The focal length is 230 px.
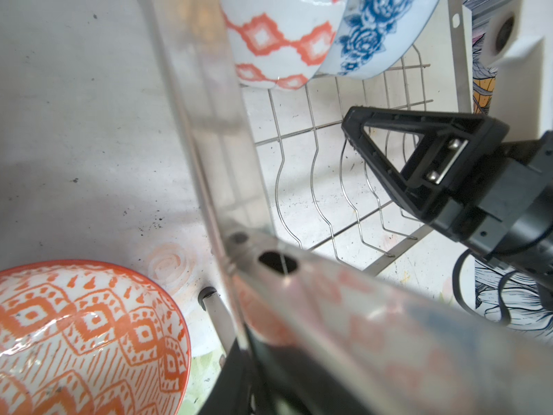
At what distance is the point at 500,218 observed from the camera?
0.12 metres

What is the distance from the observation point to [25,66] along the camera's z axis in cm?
13.2

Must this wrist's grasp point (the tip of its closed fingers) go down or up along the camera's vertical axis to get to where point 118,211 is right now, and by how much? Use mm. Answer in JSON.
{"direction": "up", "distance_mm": 45}

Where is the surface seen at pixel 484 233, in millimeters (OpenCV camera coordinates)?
(113, 13, 127)

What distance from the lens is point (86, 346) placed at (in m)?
0.15

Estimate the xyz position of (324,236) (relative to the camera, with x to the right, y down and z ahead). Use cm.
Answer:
(5.1, 2.9, 25.4)

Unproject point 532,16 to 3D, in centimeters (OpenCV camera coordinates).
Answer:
(14.6, -10.2, 13.0)

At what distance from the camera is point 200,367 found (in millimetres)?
197

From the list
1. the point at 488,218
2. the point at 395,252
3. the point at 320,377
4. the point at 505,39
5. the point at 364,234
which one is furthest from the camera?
the point at 395,252

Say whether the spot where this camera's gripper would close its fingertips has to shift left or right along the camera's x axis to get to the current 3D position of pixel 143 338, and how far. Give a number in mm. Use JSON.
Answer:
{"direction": "left", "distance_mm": 87}

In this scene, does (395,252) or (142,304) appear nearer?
(142,304)

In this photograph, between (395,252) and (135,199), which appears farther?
(395,252)

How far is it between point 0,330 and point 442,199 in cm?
25.5

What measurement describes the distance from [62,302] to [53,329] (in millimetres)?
16

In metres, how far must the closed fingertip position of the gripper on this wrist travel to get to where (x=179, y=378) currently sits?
0.08

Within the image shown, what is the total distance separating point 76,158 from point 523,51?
0.927ft

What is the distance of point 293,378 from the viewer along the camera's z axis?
0.06m

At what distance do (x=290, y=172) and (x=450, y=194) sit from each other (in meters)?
0.13

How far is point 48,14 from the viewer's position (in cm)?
13.5

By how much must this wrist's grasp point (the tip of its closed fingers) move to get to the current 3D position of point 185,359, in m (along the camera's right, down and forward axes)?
(-0.051, 0.033, 0.040)

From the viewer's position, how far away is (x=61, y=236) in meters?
0.15

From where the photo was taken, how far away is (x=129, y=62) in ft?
0.52

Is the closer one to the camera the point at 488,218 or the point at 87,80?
the point at 488,218

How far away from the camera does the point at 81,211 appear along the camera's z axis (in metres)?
0.15

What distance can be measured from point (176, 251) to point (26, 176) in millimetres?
95

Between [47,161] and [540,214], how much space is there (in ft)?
0.96

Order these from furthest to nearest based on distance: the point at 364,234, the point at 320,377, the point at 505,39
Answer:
the point at 364,234 → the point at 505,39 → the point at 320,377
